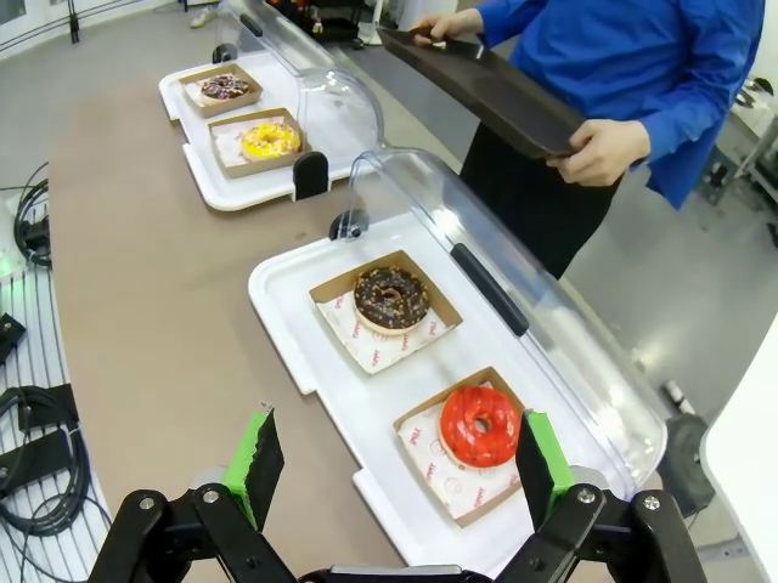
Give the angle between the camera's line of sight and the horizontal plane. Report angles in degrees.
53 degrees
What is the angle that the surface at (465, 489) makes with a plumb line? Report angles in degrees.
86 degrees
